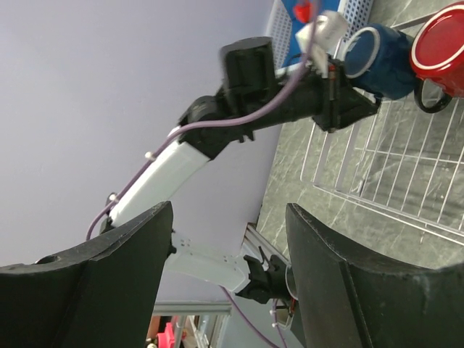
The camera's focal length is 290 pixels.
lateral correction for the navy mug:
Right.
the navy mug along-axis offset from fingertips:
27.3 cm.
